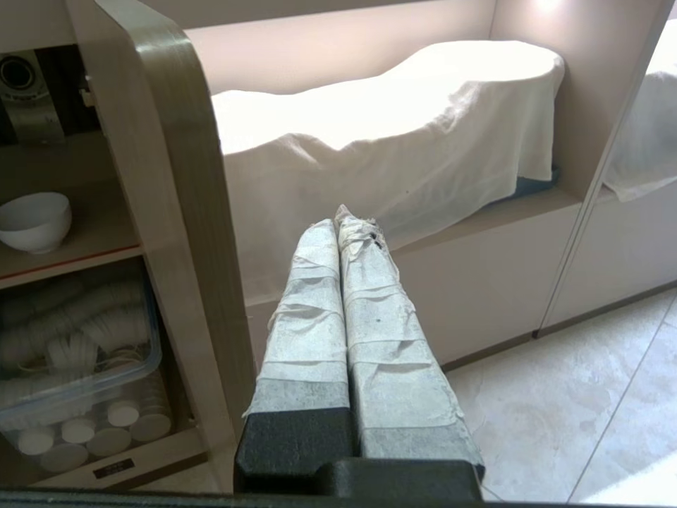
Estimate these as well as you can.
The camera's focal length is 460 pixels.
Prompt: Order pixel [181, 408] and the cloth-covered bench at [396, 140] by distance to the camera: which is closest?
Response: cloth-covered bench at [396, 140]

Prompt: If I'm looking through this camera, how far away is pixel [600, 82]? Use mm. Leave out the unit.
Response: 845

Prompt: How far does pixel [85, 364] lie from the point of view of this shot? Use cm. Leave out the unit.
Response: 78.6

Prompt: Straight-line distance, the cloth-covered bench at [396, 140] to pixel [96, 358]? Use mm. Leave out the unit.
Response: 664

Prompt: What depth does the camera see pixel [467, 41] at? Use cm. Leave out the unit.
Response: 95.9

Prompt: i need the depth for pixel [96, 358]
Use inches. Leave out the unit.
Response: 31.7

